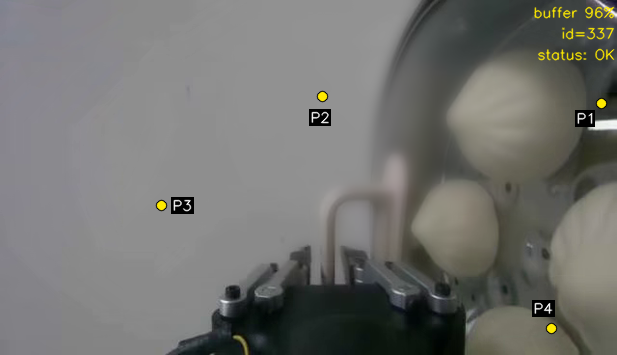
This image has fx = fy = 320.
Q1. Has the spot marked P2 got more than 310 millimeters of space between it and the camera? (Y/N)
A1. Y

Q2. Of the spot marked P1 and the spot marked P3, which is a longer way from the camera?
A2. the spot marked P3

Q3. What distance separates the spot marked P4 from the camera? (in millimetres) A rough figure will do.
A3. 170 millimeters

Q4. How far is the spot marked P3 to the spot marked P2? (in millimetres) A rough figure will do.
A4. 290 millimeters

